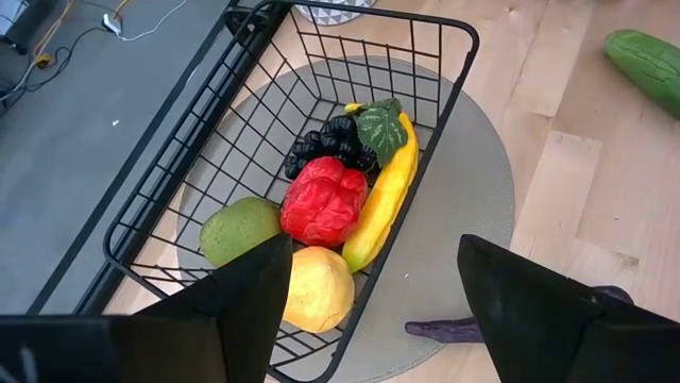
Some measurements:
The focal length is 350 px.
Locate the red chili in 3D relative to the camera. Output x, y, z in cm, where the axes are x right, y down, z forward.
(-1.3, -0.2, 28.4)
